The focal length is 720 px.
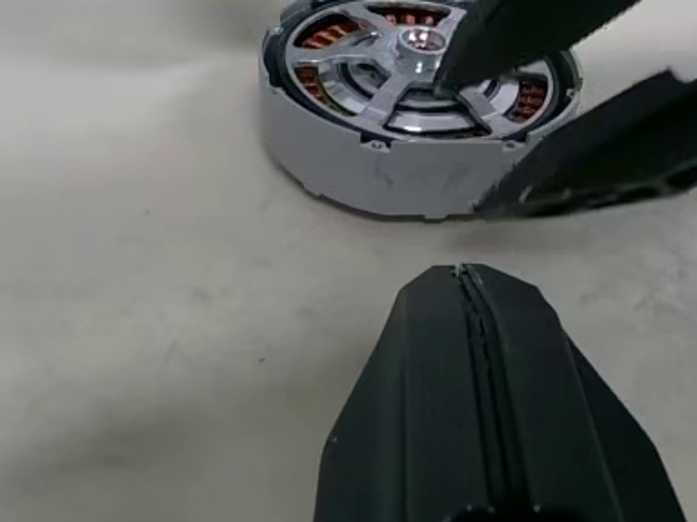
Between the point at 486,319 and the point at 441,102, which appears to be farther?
the point at 441,102

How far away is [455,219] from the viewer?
0.643 feet

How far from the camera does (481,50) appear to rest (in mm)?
157

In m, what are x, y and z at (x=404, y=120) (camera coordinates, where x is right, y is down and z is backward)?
(0.015, -0.038, -0.190)

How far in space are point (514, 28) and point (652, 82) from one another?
3.6 cm

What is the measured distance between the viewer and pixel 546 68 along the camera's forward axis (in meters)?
0.20

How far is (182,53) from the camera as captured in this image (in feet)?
0.83

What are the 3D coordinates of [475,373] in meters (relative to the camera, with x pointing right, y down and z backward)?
(0.013, 0.011, -0.070)

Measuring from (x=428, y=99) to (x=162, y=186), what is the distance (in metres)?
0.08

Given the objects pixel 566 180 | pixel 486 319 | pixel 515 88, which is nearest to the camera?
pixel 486 319

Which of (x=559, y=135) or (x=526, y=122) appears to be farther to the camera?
(x=526, y=122)

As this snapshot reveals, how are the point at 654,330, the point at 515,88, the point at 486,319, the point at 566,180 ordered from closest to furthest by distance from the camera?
the point at 486,319 < the point at 566,180 < the point at 654,330 < the point at 515,88

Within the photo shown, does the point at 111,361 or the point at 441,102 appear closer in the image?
the point at 111,361

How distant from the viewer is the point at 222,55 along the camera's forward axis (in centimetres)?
25.4

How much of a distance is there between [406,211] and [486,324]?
114mm

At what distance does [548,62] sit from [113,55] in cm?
14.7

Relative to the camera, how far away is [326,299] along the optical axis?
174 millimetres

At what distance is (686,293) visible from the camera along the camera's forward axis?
17.8cm

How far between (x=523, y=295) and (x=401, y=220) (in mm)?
111

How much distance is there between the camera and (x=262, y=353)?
16.2 cm

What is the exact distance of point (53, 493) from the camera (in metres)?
0.14

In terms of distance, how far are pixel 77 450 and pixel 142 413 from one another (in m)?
0.01

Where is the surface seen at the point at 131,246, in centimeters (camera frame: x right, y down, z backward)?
(-5.4, -0.4, -18.5)
